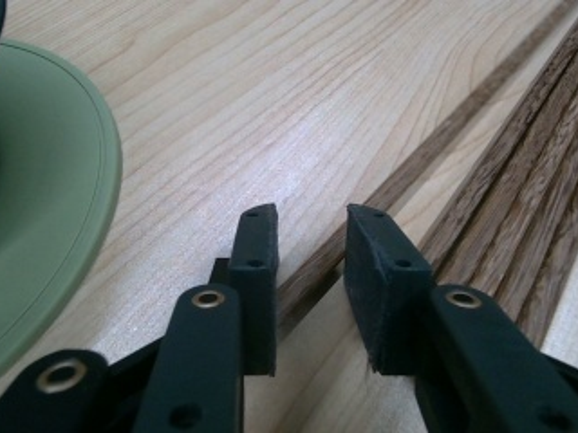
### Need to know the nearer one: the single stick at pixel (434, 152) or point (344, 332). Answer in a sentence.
Of point (344, 332) and the single stick at pixel (434, 152), the one nearer the lens is point (344, 332).

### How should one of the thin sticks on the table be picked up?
It should be grasped gently near its middle, with the jaws closing across its narrow width, so that it remains balanced.

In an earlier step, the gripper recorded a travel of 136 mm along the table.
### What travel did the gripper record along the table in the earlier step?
136 mm

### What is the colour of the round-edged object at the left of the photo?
The round-edged object is green.

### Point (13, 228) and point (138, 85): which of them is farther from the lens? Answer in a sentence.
Measured from the camera, the farther of point (13, 228) and point (138, 85) is point (138, 85).

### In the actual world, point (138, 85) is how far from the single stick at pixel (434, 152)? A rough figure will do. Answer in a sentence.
The distance from point (138, 85) to the single stick at pixel (434, 152) is 112 millimetres.

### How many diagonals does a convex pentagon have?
A convex pentagon has five diagonals.

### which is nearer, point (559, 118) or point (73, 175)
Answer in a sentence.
Of point (559, 118) and point (73, 175), nearest the camera position is point (73, 175).

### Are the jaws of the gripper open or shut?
The jaws of the gripper are open.

